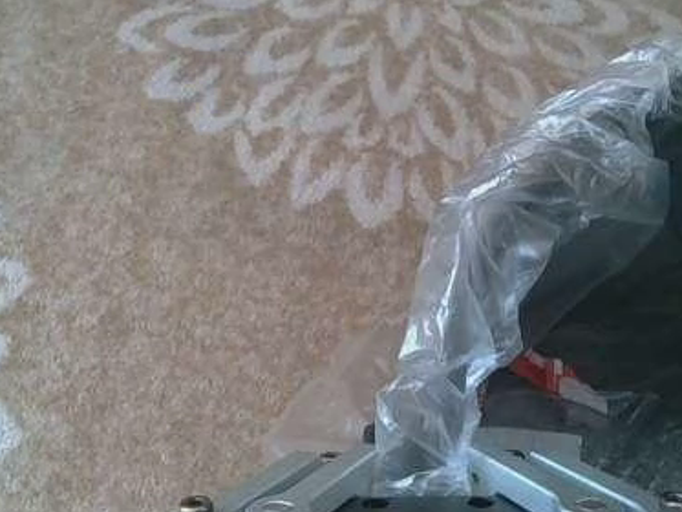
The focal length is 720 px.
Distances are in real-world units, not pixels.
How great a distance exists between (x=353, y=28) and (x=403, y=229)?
173 mm

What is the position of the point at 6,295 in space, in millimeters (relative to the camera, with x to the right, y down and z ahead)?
(-211, 25, 463)

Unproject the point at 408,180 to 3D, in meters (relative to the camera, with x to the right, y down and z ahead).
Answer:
(0.049, -0.054, 0.512)

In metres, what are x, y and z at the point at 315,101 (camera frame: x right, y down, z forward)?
(-0.018, -0.113, 0.531)

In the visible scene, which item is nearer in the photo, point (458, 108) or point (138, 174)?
point (138, 174)

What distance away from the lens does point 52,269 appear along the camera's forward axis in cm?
47.1

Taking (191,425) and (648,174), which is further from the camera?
(191,425)

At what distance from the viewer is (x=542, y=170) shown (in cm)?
16.2

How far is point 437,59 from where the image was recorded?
21.78 inches

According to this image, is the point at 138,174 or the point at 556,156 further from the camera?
the point at 138,174

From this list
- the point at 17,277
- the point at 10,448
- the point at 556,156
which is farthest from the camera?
the point at 17,277

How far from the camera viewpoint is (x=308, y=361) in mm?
459

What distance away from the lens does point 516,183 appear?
0.158 m

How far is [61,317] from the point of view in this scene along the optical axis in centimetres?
46.0

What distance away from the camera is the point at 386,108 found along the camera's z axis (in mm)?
533

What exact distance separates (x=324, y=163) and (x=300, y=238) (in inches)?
2.38

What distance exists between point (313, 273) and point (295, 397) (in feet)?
0.277

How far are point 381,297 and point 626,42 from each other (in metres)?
0.301

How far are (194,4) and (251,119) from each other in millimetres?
112

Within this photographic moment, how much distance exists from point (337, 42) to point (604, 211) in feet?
1.365

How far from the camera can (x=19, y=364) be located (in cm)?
44.7

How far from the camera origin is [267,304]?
0.471m

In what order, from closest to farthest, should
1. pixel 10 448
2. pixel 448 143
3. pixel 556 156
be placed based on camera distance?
pixel 556 156 → pixel 10 448 → pixel 448 143
